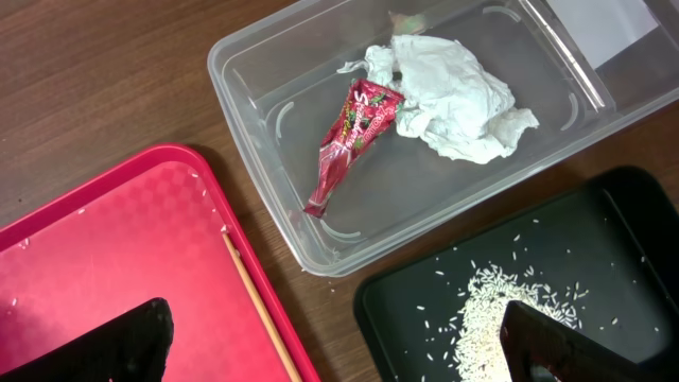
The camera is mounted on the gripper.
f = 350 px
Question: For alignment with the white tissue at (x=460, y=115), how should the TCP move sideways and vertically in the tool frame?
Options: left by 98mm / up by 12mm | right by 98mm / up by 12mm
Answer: right by 98mm / up by 12mm

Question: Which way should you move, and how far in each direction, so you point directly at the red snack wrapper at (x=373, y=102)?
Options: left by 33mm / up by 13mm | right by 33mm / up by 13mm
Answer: right by 33mm / up by 13mm

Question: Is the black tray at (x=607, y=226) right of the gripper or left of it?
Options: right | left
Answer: right

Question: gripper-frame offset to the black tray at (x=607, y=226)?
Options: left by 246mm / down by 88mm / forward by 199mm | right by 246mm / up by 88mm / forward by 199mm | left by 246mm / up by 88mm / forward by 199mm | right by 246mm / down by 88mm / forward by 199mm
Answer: right by 246mm / down by 88mm / forward by 199mm

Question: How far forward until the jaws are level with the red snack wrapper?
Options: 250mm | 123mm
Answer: 250mm

